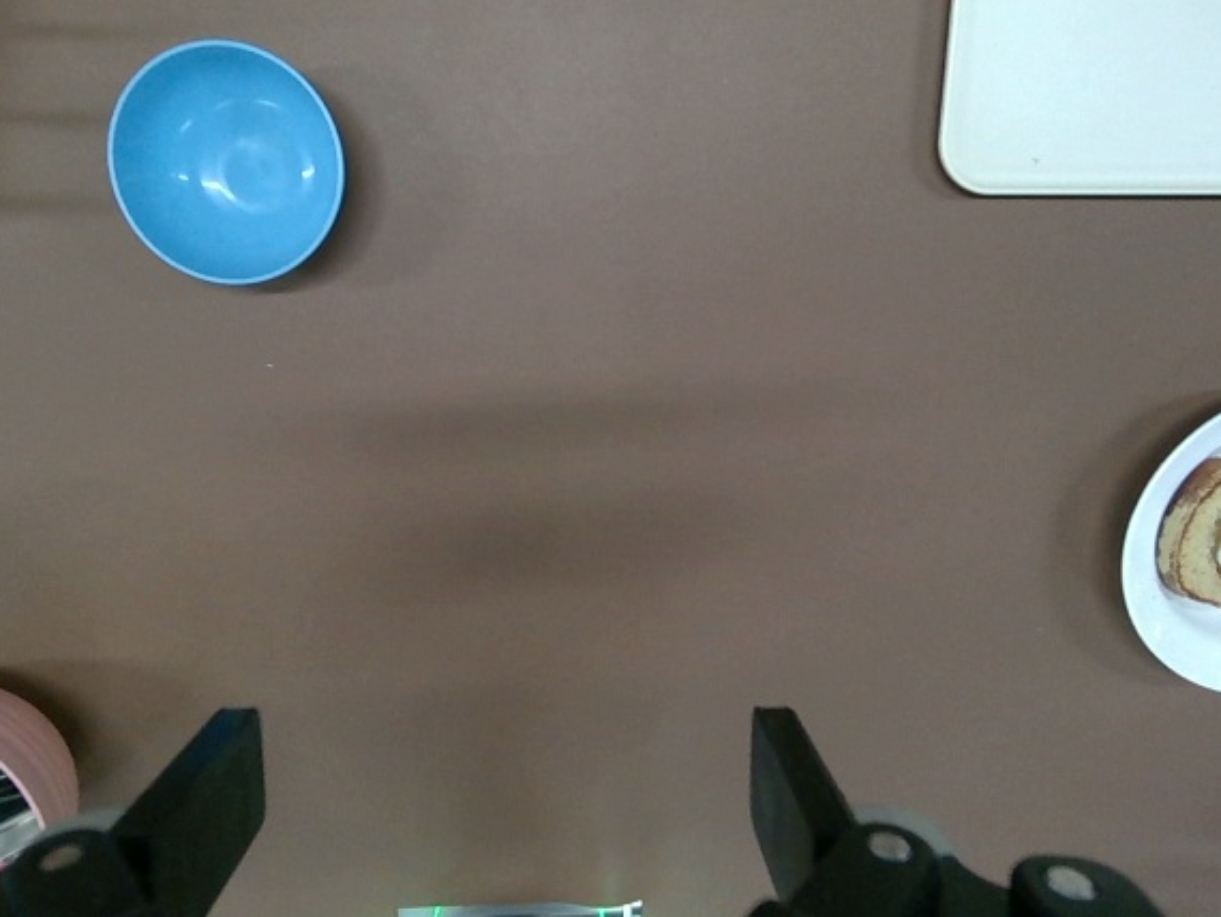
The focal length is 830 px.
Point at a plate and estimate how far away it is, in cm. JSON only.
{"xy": [1194, 637], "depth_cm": 57.9}
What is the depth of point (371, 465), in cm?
56.6
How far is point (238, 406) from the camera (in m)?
0.556
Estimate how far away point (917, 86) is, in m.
0.512
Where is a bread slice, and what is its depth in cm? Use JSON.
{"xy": [1189, 553], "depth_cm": 54.8}
